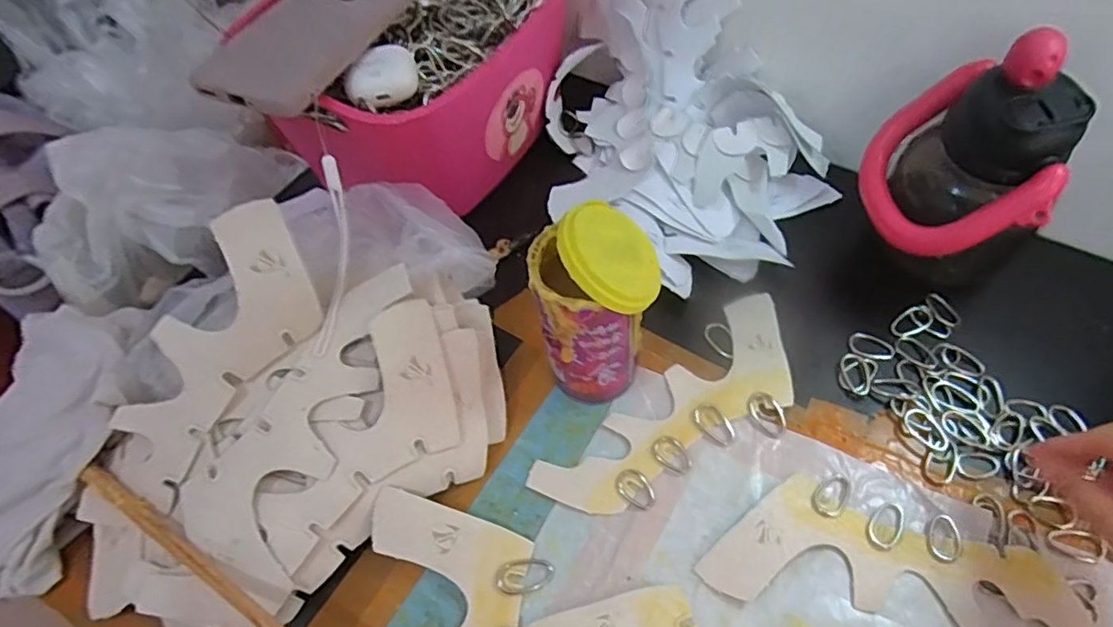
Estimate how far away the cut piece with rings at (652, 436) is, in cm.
40.8
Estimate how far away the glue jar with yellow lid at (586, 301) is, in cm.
36.3
